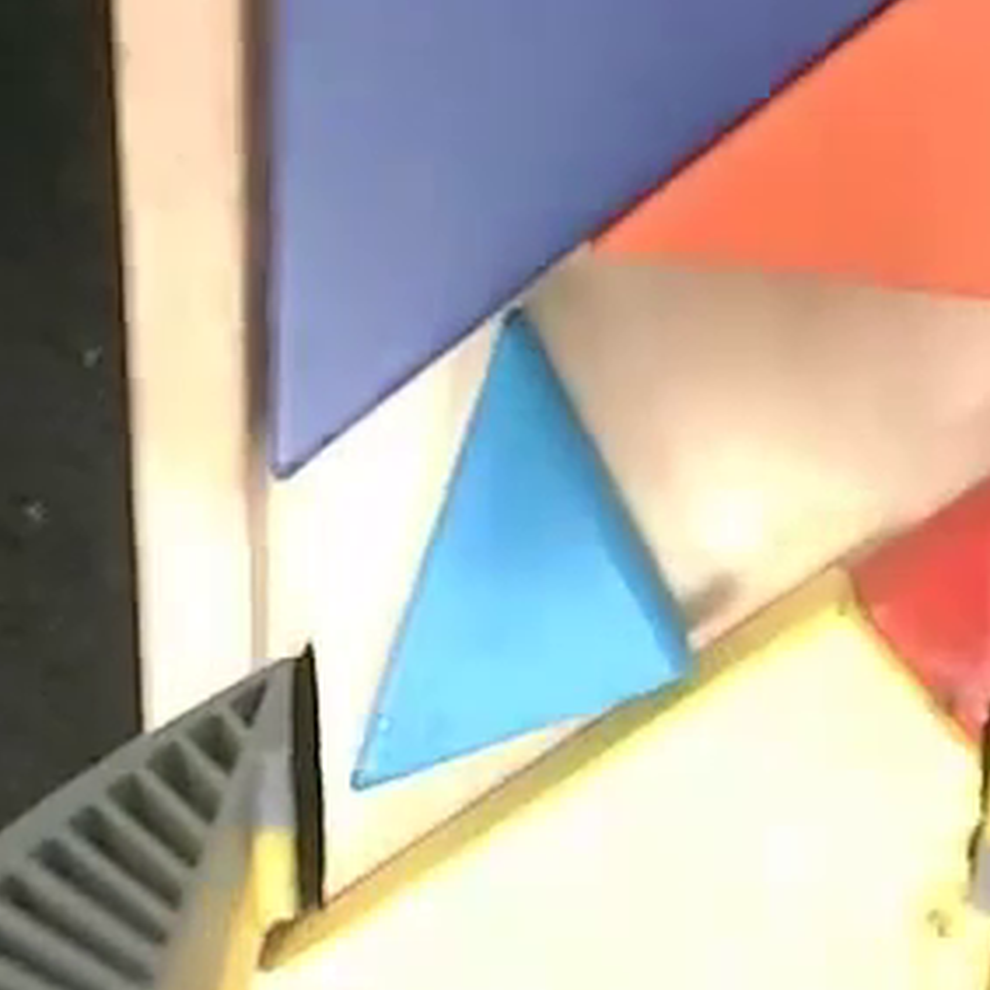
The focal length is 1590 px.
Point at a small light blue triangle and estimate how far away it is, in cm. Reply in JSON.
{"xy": [522, 578], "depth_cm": 13.7}
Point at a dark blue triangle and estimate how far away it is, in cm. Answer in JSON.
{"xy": [505, 110], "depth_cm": 12.4}
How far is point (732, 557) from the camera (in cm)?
13.9
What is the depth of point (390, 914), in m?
0.15
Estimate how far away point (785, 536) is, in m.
0.14
